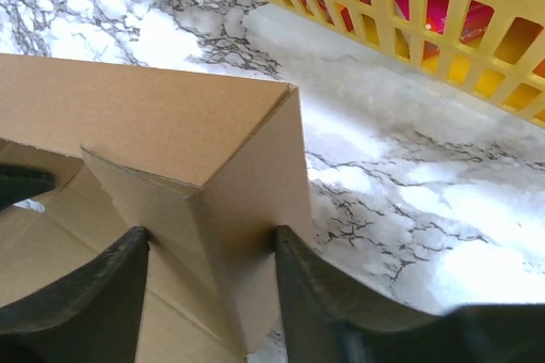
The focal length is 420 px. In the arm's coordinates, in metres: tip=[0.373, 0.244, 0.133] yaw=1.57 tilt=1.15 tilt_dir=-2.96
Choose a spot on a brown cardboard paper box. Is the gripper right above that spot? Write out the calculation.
Brown cardboard paper box: pixel (193, 158)
Going straight down, the gripper lands at: (210, 234)
Gap right in the picture ≈ 0.012 m, after correcting for the viewing angle (in raw pixels, the point is left of the landing spot)
Gap up in the picture ≈ 0.016 m
Picture right, in the arm's axes = (cos(yaw), sin(yaw)) = (cos(1.57), sin(1.57)) = (0.001, 1.000)
Picture up, in the arm's axes = (-sin(yaw), cos(yaw)) = (-1.000, 0.001)
Move = gap right · picture right + gap up · picture up = 0.012 · (0.001, 1.000) + 0.016 · (-1.000, 0.001) = (-0.016, 0.012) m
Target = tip + move = (0.373, 0.244) + (-0.016, 0.012) = (0.357, 0.256) m
Length of the move = √((-0.016)² + 0.012²) = 0.02000 m
Lined up (within 0.02 m)? 0.02000 ≥ 0.02, so no
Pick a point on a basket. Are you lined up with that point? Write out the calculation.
Basket: pixel (461, 0)
Going straight down, the gripper lands at: (210, 234)
Gap right in the picture ≈ 0.089 m
Gap up in the picture ≈ 0.072 m
Picture right, in the arm's axes = (cos(yaw), sin(yaw)) = (cos(1.57), sin(1.57)) = (0.001, 1.000)
Picture up, in the arm's axes = (-sin(yaw), cos(yaw)) = (-1.000, 0.001)
Move = gap right · picture right + gap up · picture up = 0.089 · (0.001, 1.000) + 0.072 · (-1.000, 0.001) = (-0.072, 0.089) m
Target = tip + move = (0.373, 0.244) + (-0.072, 0.089) = (0.301, 0.333) m
Length of the move = √((-0.072)² + 0.089²) = 0.114 m
Lined up (within 0.02 m)? 0.114 ≥ 0.02, so no
